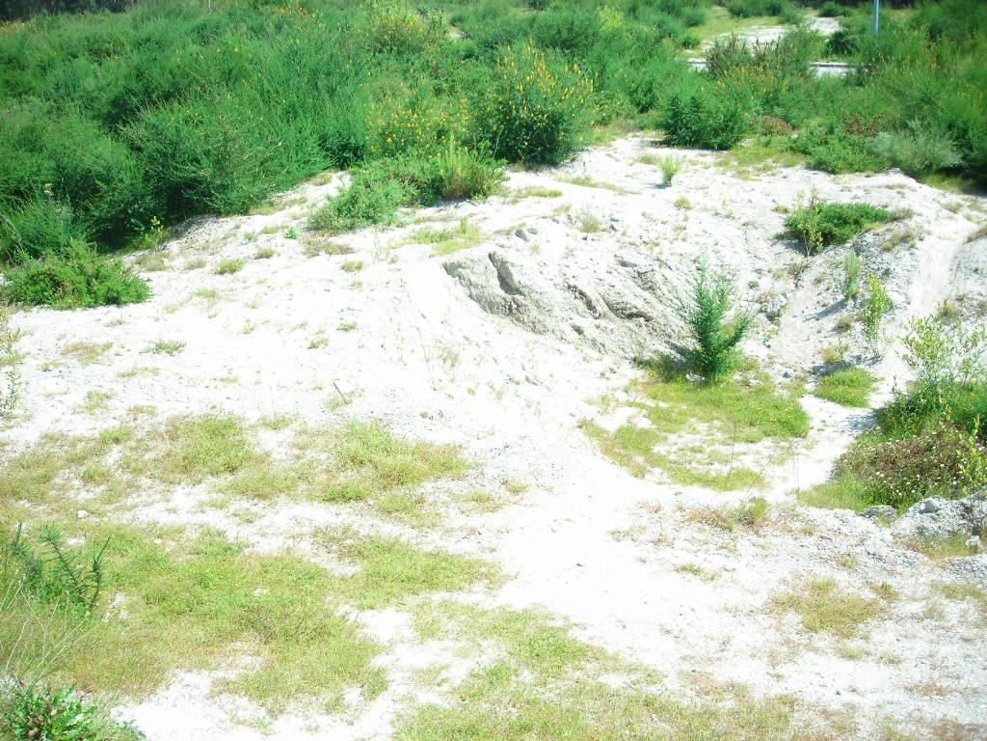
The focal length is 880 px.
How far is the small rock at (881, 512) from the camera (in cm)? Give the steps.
Edge pixels: (863, 509), (896, 516)
Actual size ≈ 26.2 cm
Size in pixels = √((896 − 863)² + (516 − 509)²) = 34 px
Distance from the camera = focal length × actual size / size in pixels = 880 × 26.2 / 34 = 678.1 cm
